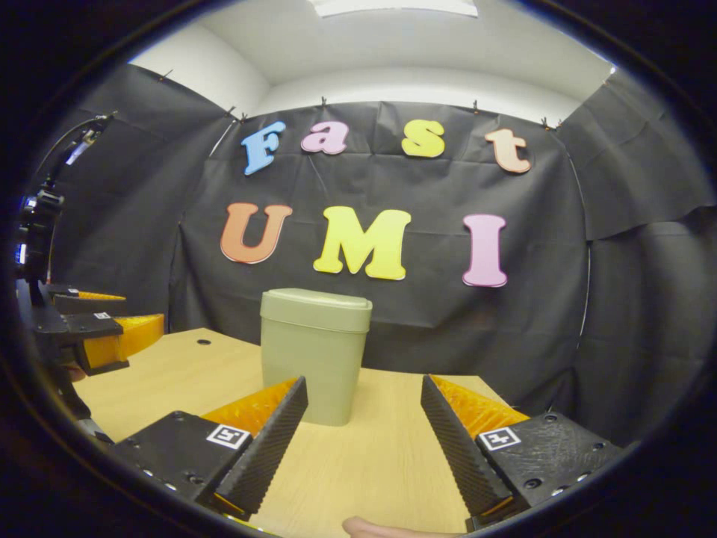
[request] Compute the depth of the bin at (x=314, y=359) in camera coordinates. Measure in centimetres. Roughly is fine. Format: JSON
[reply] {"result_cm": 38}
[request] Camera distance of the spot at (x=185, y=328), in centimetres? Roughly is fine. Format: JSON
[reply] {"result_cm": 94}
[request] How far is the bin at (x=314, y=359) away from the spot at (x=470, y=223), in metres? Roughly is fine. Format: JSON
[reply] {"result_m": 0.75}
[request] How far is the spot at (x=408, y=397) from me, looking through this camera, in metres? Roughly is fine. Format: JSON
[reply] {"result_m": 0.56}
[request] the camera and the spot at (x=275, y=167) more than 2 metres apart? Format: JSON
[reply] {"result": false}
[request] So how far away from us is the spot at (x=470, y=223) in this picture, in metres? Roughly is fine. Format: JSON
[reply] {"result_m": 0.81}
